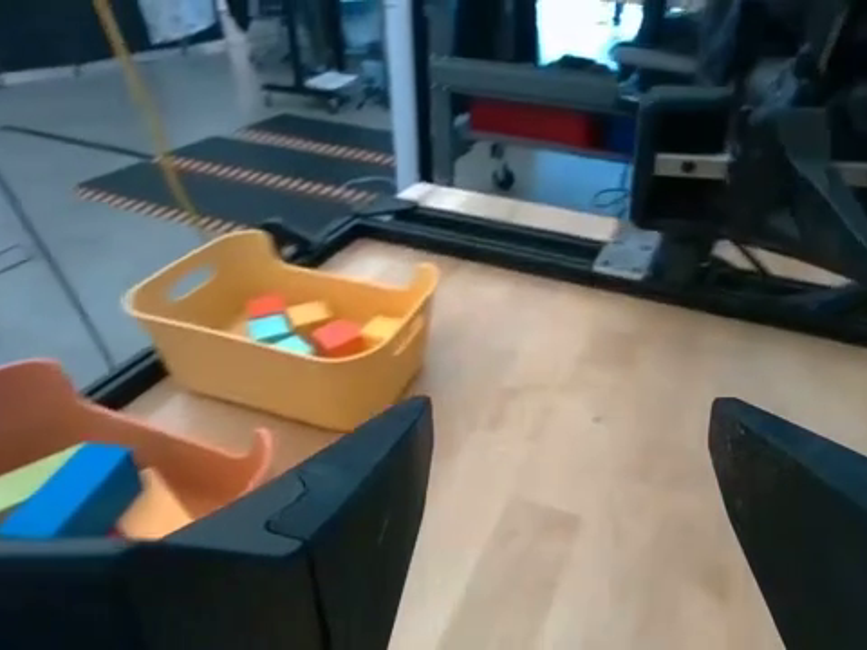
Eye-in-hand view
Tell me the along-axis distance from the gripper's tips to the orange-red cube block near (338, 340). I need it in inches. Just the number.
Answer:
13.3
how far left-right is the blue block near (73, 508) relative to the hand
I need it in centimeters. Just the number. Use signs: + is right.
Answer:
-23.2
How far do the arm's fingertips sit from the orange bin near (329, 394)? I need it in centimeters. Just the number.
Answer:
31.2
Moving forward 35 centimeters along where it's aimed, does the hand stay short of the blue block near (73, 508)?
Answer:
no
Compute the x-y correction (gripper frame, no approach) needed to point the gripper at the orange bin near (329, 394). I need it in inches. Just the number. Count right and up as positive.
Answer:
(-5.4, -4.6)
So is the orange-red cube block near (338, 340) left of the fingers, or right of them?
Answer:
left
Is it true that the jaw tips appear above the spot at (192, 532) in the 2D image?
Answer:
yes
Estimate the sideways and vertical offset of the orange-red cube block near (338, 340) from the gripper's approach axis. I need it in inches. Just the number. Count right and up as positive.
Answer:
(-6.1, -4.3)
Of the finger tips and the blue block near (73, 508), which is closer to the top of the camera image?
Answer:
the finger tips
